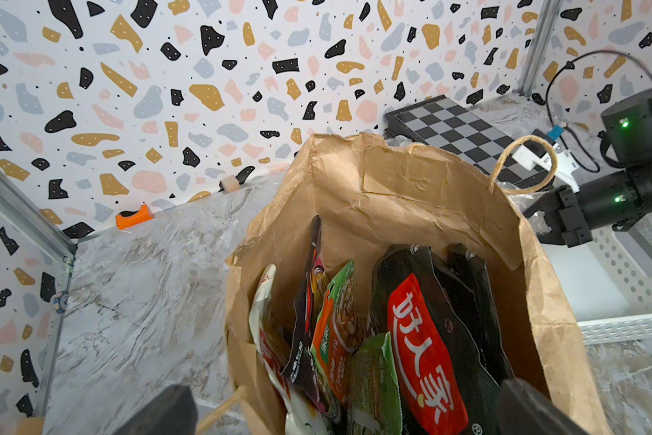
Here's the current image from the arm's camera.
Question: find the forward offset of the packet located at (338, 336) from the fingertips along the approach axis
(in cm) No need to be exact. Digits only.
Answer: 13

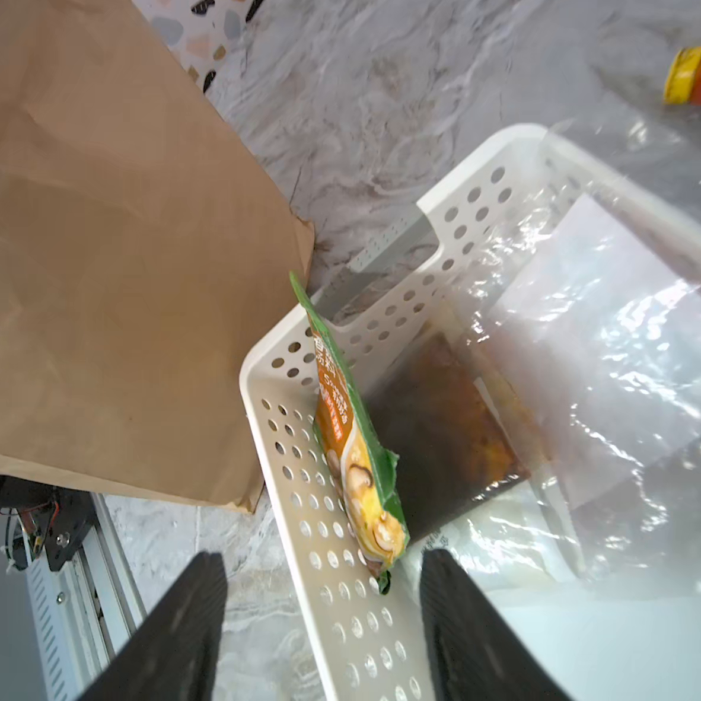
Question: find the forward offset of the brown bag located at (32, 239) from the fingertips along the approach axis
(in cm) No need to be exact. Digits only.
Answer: 10

